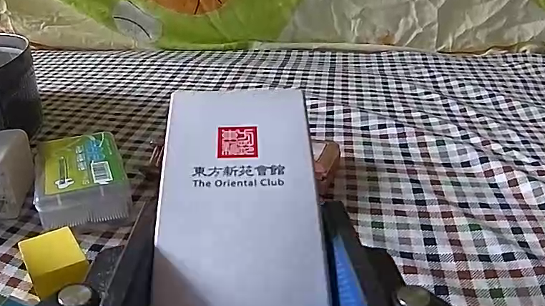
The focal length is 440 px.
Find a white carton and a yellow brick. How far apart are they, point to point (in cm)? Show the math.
White carton: at (241, 292), depth ~ 8.9 cm
Yellow brick: at (54, 259), depth ~ 15.3 cm
Gap in the image plane ~ 7.6 cm
Depth gap = 15.3 - 8.9 = 6.4 cm
Distance = sqrt(gap in the image plane**2 + depth gap**2) = sqrt(7.6**2 + 6.4**2) = 9.9 cm
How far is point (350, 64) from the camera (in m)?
0.498
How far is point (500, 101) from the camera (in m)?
0.367
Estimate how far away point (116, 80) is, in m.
0.464
